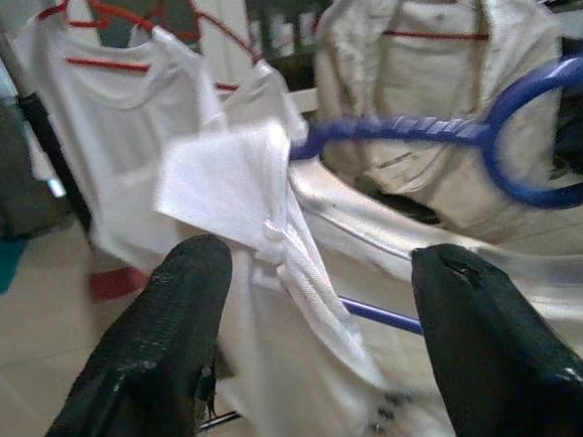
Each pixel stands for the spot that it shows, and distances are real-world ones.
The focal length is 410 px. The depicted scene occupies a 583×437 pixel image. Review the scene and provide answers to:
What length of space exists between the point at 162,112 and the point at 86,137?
0.555 ft

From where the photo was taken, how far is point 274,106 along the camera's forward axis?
0.529 meters

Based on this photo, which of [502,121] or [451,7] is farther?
[451,7]

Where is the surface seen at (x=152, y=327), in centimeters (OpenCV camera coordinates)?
(-2.2, 1.8, 6.5)

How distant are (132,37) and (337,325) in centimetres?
45.7

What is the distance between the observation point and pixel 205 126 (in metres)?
0.467

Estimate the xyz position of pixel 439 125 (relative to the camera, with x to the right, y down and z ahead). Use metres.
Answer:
(0.049, -0.031, 0.138)

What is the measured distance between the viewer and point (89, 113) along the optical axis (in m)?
0.578

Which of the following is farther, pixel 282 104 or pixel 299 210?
pixel 282 104

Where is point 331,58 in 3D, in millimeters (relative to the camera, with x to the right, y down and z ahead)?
(73, -288, 746)

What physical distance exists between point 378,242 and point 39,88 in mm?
583

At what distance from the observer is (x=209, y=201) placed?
165 mm

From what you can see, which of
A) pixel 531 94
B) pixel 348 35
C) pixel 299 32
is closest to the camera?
pixel 531 94

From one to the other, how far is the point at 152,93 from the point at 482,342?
51.2cm

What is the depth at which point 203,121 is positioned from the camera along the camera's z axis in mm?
469

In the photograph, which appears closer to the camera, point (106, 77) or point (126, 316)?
point (126, 316)

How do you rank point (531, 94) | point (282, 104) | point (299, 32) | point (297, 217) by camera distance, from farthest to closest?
point (299, 32)
point (282, 104)
point (297, 217)
point (531, 94)

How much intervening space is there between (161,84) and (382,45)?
43.0 cm

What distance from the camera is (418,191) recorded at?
0.774 metres

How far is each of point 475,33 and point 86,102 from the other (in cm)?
60.4

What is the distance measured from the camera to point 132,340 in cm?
6.3

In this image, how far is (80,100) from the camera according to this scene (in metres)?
0.569

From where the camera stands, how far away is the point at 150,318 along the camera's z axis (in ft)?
0.222
